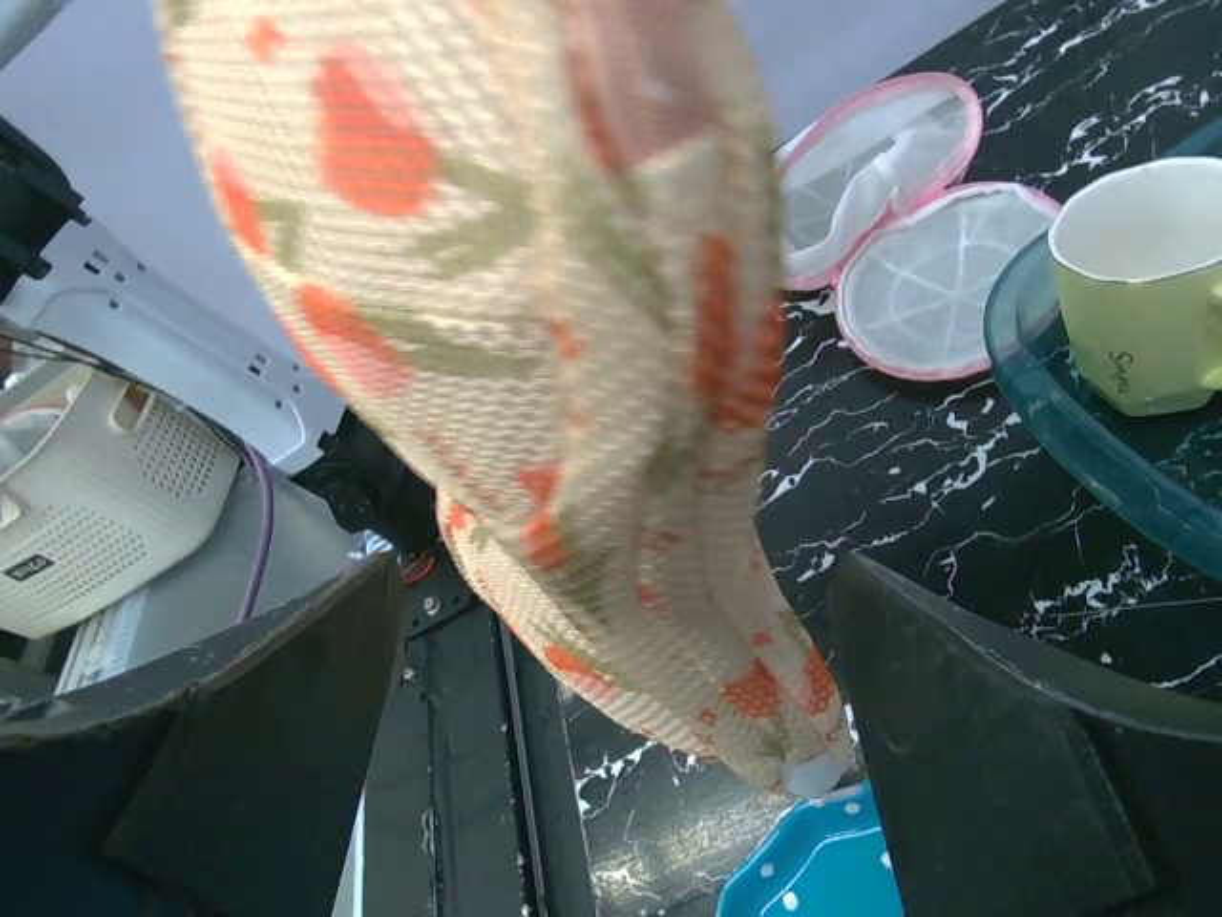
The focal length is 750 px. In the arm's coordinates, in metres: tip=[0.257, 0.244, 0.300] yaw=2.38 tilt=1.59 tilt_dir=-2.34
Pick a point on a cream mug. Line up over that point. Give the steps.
Cream mug: at (1135, 239)
Spot straight below the gripper: (609, 564)
Error right in the picture ~ 0.183 m
Error up in the picture ~ 0.214 m
Picture right, in the arm's axes = (cos(yaw), sin(yaw)) = (cos(2.38), sin(2.38)) = (-0.724, 0.690)
Picture up, in the arm's axes = (-sin(yaw), cos(yaw)) = (-0.690, -0.724)
Move = error right * picture right + error up * picture up = 0.183 * (-0.724, 0.690) + 0.214 * (-0.690, -0.724) = (-0.280, -0.029) m
Goal = tip + move = (0.257, 0.244) + (-0.280, -0.029) = (-0.023, 0.215) m
Distance to move = sqrt((-0.280)**2 + (-0.029)**2) = 0.281 m
Already lined up (within 0.02 m)? 0.281 >= 0.02, so no
